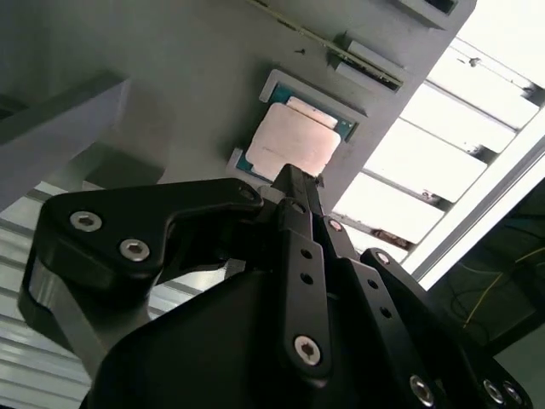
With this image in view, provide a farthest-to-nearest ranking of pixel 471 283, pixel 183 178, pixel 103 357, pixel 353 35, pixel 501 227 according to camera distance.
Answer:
pixel 471 283 → pixel 501 227 → pixel 183 178 → pixel 353 35 → pixel 103 357

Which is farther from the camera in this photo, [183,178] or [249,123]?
[183,178]

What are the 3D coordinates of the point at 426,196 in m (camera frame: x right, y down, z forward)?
(0.103, -0.004, 0.224)

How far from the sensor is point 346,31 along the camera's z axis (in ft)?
0.546

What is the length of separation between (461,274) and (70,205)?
1.522 meters

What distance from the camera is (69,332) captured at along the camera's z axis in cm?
7.0

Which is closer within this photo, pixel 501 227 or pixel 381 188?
pixel 381 188

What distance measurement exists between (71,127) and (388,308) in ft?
0.472

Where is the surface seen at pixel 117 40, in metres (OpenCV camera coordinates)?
(-0.080, -0.084, 0.174)

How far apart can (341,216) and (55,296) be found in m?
0.187

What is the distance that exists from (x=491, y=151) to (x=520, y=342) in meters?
1.759

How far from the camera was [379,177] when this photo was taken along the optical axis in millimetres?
217

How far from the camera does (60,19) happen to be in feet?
0.558

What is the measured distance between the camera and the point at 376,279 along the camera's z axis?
0.101 meters

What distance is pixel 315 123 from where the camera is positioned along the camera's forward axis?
17.7 cm

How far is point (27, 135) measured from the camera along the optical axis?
0.116 m

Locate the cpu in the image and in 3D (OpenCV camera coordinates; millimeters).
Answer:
[295, 141], at (13, -33, 183)

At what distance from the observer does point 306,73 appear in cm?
17.8
